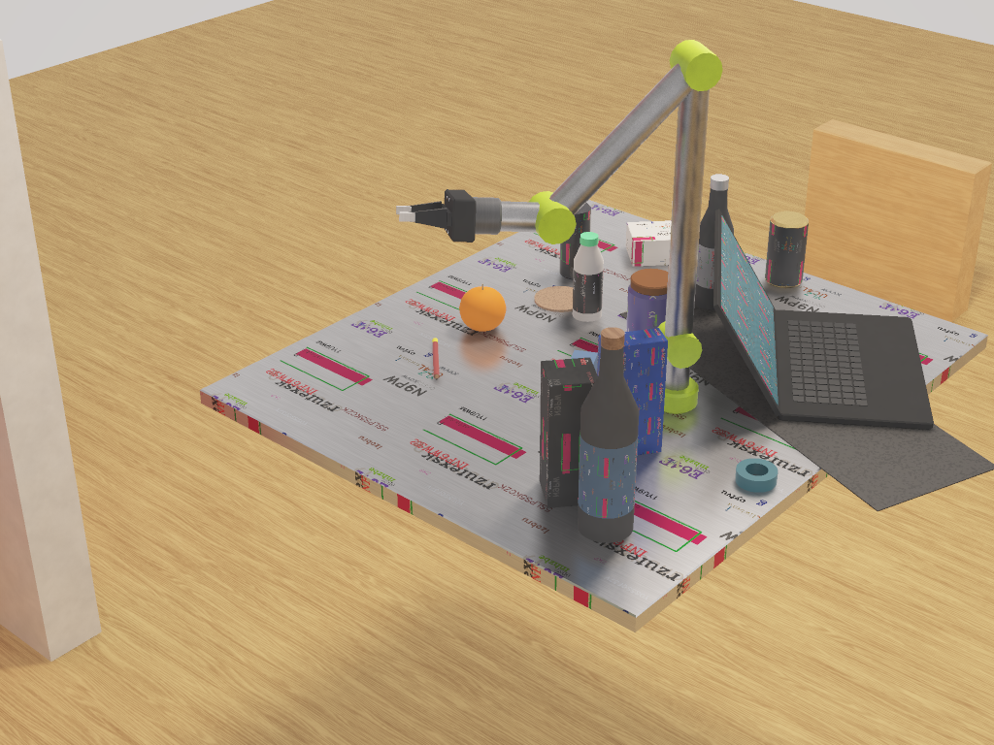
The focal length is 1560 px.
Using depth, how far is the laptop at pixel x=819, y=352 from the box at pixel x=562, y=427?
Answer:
0.60 m.
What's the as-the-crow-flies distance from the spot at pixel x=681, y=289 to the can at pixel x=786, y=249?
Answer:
0.48 m.
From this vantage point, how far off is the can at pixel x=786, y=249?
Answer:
2.70 m.
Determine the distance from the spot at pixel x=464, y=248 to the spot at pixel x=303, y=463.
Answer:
1.31 m.
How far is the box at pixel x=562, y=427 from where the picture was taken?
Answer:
2.10 m.
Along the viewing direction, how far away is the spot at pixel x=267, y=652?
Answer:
3.33 m.
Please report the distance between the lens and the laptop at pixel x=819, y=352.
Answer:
2.51 m.
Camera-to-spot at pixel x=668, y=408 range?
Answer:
2.37 m.
